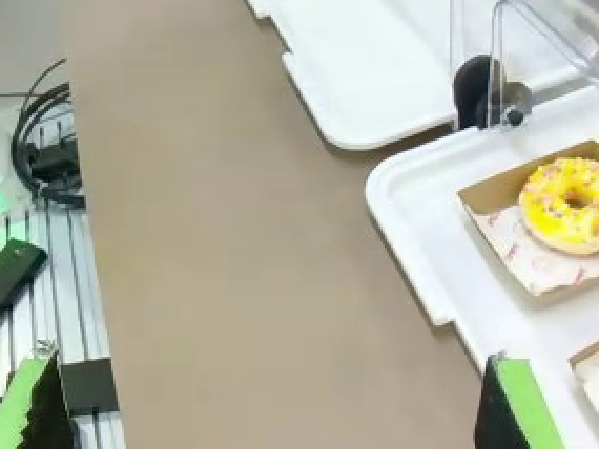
Operator: What's the camera's distance to the spot at (x=440, y=84) in m?
Robot: 0.778 metres
Operator: Give me the range from the camera to the spot at (x=154, y=387). In m, please.
Robot: 0.602 metres
Operator: So how far away from us is the spot at (x=219, y=429) in this picture in m?
Robot: 0.569 metres
Operator: Tell me if the spot at (x=95, y=317) is farther away than the spot at (x=135, y=445). (yes/no)
Robot: Yes
Operator: what is distance of the spot at (x=162, y=43) to the camera
In m, please.
Robot: 0.927 metres
Operator: How long would a straight line from the spot at (x=345, y=72) to the spot at (x=154, y=387) be in m?
Robot: 0.402 metres
